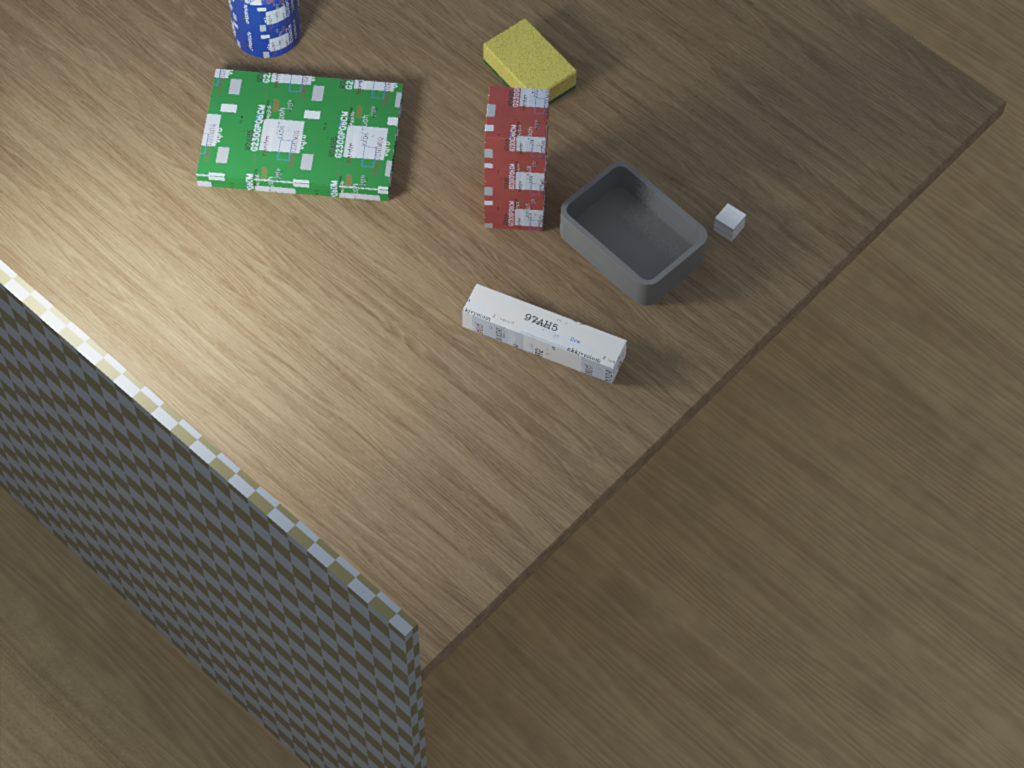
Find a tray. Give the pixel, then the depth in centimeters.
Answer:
(633, 233), 306.8 centimeters

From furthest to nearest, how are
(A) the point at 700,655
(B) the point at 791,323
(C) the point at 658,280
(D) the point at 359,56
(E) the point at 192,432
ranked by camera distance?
1. (B) the point at 791,323
2. (A) the point at 700,655
3. (D) the point at 359,56
4. (C) the point at 658,280
5. (E) the point at 192,432

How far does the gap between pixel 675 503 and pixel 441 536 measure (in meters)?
0.780

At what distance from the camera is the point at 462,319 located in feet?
9.866

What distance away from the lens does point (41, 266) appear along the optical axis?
3.040m

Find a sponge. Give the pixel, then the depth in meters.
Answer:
[529, 61], 3.157 meters

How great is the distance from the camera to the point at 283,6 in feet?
10.233

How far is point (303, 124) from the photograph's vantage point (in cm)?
312.0

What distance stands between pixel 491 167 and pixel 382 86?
0.881 ft

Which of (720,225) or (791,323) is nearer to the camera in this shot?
(720,225)

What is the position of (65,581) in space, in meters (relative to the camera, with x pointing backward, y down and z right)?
(-3.502, 0.282, -0.638)

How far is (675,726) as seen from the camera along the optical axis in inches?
133.86

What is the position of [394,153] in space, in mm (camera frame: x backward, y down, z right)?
(-3127, -294, -150)

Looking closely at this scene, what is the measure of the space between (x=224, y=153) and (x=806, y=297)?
754 mm

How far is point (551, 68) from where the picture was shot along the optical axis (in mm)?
3152

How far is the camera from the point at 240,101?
313.7cm

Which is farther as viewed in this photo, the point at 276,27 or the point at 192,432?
the point at 276,27

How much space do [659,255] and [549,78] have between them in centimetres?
28.4

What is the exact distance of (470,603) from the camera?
2818 millimetres
